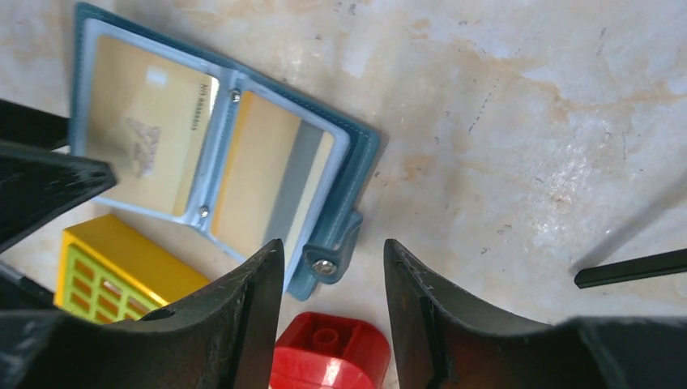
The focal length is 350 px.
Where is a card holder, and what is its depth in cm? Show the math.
Position in the image: (239, 160)
Edges: (73, 84), (359, 225)
Apparent size = sqrt((359 - 73)^2 + (225 - 84)^2) = 319 px
Real size: about 15.3 cm
Distance = focal length * real size / apparent size = 350 * 15.3 / 319 = 16.8 cm
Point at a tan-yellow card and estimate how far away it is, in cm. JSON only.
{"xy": [151, 93], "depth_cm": 17.3}
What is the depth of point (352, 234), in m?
0.175
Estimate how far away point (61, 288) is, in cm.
22.7
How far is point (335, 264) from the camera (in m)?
0.165
